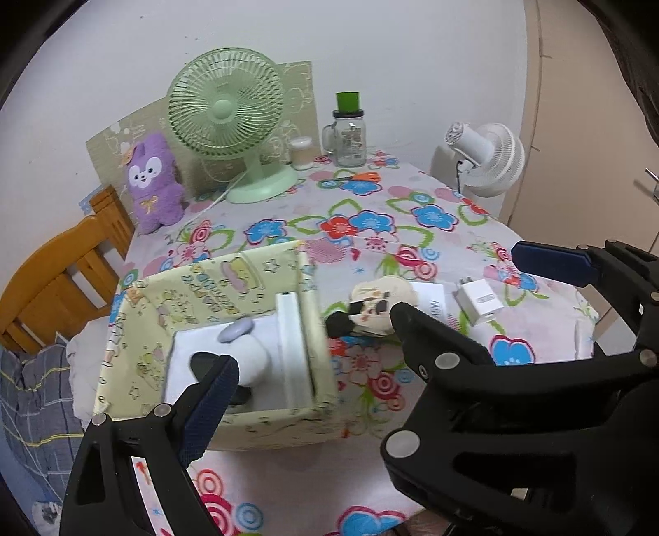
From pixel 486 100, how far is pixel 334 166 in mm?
778

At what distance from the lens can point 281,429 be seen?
0.12 metres

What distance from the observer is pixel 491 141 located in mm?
612

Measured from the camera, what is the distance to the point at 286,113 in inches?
20.43

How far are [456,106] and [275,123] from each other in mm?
723

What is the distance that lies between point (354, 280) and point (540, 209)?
1.25 m

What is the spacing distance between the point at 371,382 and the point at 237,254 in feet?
0.56

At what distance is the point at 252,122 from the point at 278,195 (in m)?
0.17

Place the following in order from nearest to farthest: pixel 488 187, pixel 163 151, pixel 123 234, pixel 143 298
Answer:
pixel 143 298 → pixel 163 151 → pixel 123 234 → pixel 488 187

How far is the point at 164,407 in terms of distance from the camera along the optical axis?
67 millimetres

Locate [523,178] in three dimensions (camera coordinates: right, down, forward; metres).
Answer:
(0.972, -0.559, 0.922)

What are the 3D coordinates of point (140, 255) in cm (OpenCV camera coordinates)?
(-39.7, -6.9, 41.3)

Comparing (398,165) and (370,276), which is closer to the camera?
(370,276)

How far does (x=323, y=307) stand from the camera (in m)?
0.29

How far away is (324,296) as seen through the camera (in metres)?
0.30

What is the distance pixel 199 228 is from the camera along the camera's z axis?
1.422 ft

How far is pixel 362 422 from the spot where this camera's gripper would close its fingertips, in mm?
114

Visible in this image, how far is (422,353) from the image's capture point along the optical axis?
0.252 feet

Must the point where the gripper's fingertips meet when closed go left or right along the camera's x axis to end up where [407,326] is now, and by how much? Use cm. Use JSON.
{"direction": "right", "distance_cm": 2.9}

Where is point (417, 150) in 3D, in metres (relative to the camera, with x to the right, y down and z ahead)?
(0.296, -0.478, 0.751)

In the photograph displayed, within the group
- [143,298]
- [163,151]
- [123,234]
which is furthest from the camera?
[123,234]

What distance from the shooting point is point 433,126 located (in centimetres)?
69.8

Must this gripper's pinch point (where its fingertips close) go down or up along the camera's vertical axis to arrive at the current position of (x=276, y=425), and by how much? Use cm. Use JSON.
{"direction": "down", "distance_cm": 3.9}

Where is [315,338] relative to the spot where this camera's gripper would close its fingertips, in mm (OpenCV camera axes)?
(-10, -4, 25)

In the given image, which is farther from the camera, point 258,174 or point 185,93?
point 258,174

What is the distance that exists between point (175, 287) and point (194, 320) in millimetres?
50

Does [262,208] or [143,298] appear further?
[262,208]
